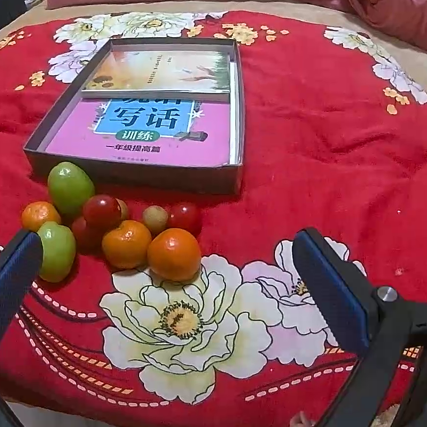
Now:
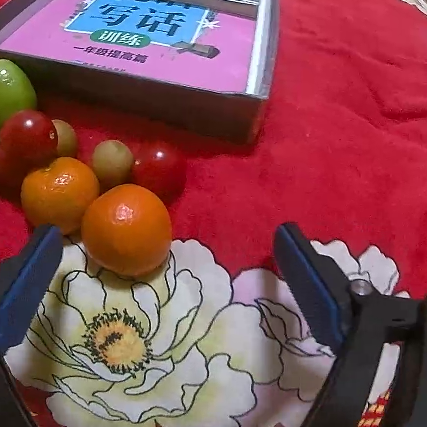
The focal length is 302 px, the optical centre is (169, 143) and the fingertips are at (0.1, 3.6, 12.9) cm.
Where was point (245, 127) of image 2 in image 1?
[232, 184]
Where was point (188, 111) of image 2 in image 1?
[196, 181]
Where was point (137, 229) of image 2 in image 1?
[182, 251]
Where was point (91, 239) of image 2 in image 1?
[157, 262]
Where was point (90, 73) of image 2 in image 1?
[125, 165]
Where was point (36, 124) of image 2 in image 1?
[107, 202]
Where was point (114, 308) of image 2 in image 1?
[175, 301]
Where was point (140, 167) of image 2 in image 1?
[174, 219]
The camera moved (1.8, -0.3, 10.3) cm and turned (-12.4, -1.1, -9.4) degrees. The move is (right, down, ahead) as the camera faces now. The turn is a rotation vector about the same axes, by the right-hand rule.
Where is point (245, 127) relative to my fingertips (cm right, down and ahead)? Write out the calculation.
In image 1: (232, 184)
Lens distortion: too large to triangulate
Estimated depth ~ 16.4 cm
Right of the camera = (x - centre x) * depth / focal length = (245 - 169) * 16.4 / 302 = 4.1 cm
Down from the camera = (y - centre y) * depth / focal length = (127 - 143) * 16.4 / 302 = -0.9 cm
Offset = (right, down, depth) - fingertips = (4.1, -0.9, 16.4) - (0.1, 3.6, 12.9) = (4.0, -4.5, 3.5) cm
Would the fingertips close on that exact spot? no
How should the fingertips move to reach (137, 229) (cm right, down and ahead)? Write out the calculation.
In image 1: (182, 251)
Lens distortion: too large to triangulate
Estimated depth ~ 11.9 cm
Right of the camera = (x - centre x) * depth / focal length = (137 - 169) * 11.9 / 302 = -1.3 cm
Down from the camera = (y - centre y) * depth / focal length = (229 - 143) * 11.9 / 302 = 3.4 cm
Offset = (right, down, depth) - fingertips = (-1.3, 3.4, 11.9) - (0.1, 3.6, 12.9) = (-1.4, -0.2, -1.0) cm
Would the fingertips close on that exact spot? yes
